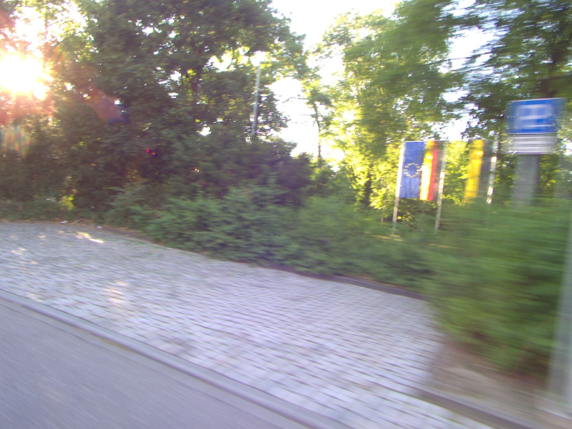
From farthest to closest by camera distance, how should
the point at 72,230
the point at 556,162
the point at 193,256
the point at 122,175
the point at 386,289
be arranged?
the point at 122,175 → the point at 72,230 → the point at 193,256 → the point at 556,162 → the point at 386,289

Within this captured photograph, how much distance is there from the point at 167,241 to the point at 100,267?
4032 mm

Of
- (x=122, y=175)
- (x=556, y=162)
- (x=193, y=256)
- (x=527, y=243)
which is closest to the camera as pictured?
(x=527, y=243)

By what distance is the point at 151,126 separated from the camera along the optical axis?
12.6m

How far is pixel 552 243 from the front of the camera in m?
3.90

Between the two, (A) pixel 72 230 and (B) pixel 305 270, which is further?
(A) pixel 72 230

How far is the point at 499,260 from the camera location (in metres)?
4.06

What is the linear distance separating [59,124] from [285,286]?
12.4 meters

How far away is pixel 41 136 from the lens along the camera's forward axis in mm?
12923

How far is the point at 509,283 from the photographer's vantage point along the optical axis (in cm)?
405

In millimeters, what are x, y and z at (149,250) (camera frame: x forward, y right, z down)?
(9800, -3859, 988)

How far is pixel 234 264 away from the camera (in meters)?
9.01

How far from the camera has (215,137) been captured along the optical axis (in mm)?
11527

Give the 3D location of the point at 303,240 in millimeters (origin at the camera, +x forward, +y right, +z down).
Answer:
(8820, 424, 622)

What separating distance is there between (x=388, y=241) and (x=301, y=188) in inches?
130

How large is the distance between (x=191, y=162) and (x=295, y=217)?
12.7 ft

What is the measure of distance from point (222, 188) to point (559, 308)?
8.57m

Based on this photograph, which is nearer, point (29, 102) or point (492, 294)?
point (492, 294)

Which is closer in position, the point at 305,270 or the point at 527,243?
the point at 527,243

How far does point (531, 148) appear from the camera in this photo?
459 centimetres

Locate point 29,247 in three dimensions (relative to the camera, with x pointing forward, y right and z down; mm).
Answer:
(8379, -6319, 781)

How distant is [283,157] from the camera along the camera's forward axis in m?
11.1

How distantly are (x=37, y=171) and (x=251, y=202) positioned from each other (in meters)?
9.37
